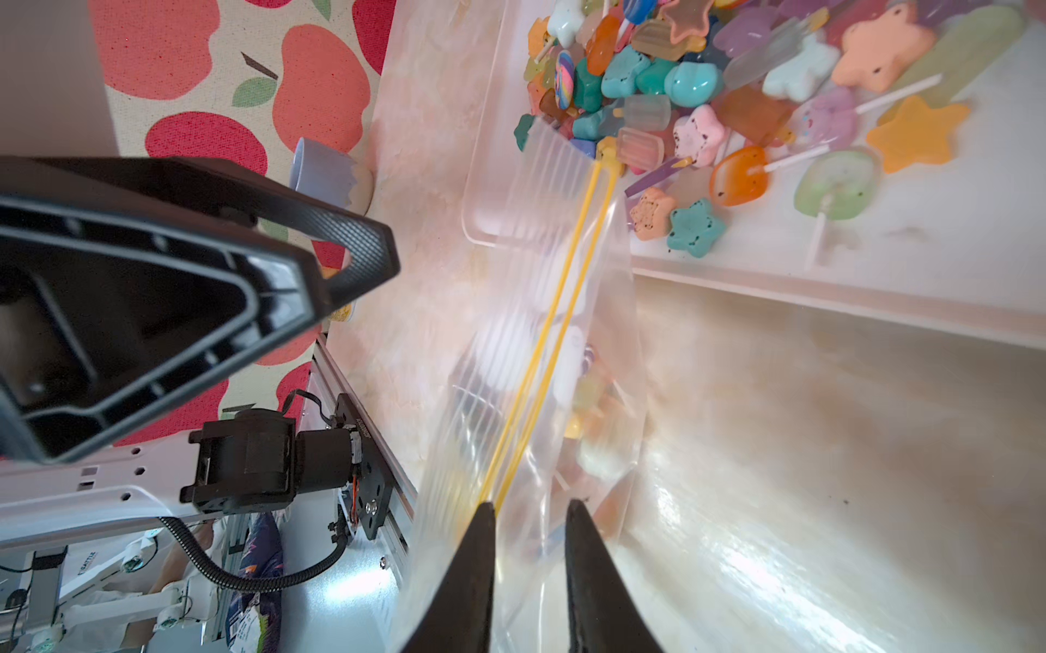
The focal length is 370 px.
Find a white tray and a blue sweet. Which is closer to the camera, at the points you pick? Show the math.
White tray: at (938, 259), depth ≈ 11.2 cm
Blue sweet: at (695, 232), depth ≈ 15.6 cm
Compare the depths: 11.2 < 15.6
Closer to the camera: white tray
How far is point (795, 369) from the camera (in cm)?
13.7
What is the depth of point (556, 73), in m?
0.210
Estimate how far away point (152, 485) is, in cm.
30.0
